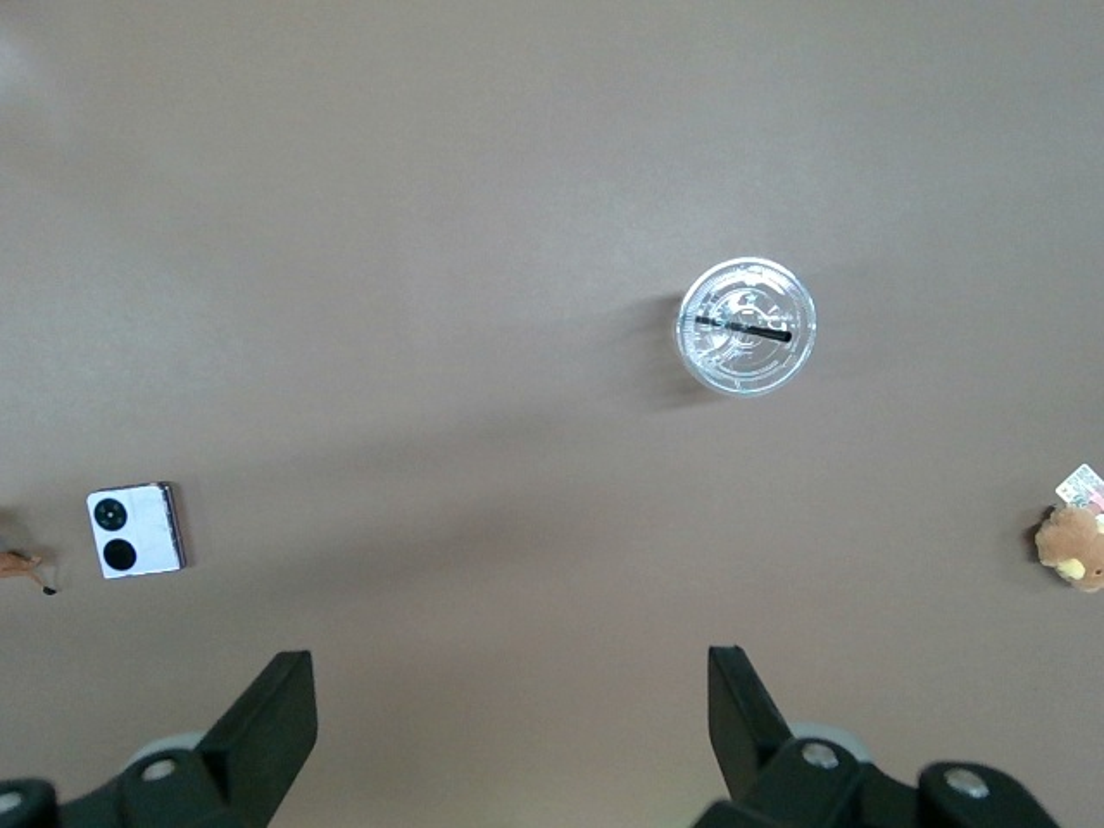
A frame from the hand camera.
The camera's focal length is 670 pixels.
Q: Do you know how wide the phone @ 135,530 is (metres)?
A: I'd estimate 0.082 m.
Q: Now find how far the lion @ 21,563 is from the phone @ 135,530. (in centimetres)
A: My estimate is 12.7 cm.
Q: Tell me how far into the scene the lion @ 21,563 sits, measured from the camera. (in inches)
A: 25.5 in, roughly.
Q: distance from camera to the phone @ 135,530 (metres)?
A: The camera is 0.634 m from the phone @ 135,530.
